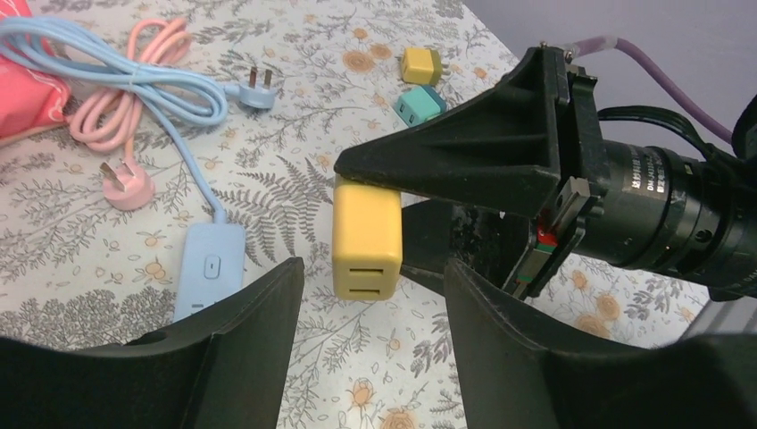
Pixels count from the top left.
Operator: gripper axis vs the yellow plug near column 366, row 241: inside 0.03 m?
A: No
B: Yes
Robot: B
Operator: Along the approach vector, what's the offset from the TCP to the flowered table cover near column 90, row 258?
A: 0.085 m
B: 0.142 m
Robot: A
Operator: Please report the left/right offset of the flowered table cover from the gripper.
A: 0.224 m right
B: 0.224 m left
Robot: B
